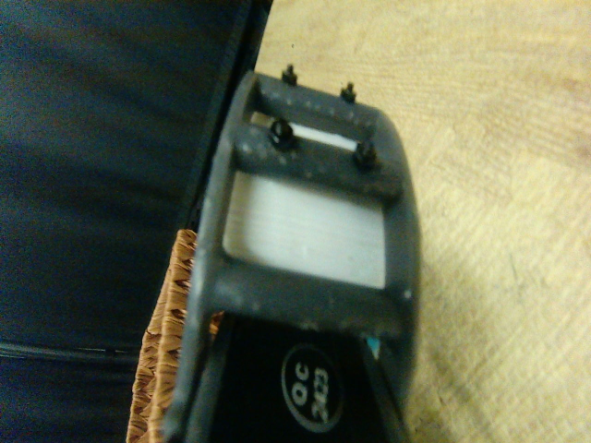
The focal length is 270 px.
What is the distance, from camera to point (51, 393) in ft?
1.705

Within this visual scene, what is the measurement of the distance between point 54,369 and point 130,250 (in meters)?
0.244

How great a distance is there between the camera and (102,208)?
48.7 cm

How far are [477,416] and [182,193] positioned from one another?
500mm

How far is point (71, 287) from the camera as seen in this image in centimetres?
50.2

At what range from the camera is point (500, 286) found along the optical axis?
9.3 centimetres

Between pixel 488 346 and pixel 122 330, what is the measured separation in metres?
0.609

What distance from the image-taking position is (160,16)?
443 mm

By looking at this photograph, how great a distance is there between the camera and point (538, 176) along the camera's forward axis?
0.301 ft

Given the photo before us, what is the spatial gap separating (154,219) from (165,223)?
21mm

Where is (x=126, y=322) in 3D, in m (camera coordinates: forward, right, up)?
(0.554, -0.270, -0.222)

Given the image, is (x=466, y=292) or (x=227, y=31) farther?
(x=227, y=31)

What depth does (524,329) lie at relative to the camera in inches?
3.31

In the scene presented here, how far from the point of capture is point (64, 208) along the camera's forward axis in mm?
467

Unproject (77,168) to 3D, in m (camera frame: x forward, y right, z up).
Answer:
(0.460, -0.302, 0.056)

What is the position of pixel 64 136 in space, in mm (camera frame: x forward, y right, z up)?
(442, -309, 102)

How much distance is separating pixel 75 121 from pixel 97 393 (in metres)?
0.497

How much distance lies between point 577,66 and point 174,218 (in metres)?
0.529

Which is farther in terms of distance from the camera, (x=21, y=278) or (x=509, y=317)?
(x=21, y=278)

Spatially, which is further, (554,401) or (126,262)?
(126,262)

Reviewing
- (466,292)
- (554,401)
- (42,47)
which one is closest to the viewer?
(554,401)

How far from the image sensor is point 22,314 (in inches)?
19.09

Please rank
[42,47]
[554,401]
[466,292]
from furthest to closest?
[42,47] → [466,292] → [554,401]
